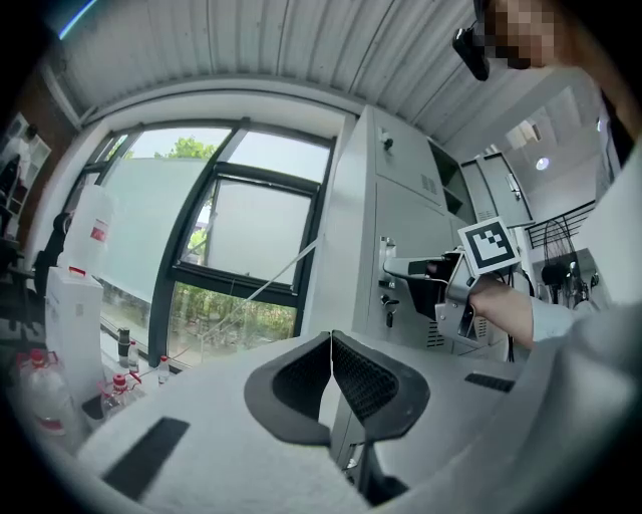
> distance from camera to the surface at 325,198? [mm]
1074
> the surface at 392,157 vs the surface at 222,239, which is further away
surface at 222,239
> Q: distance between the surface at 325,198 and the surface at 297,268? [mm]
551
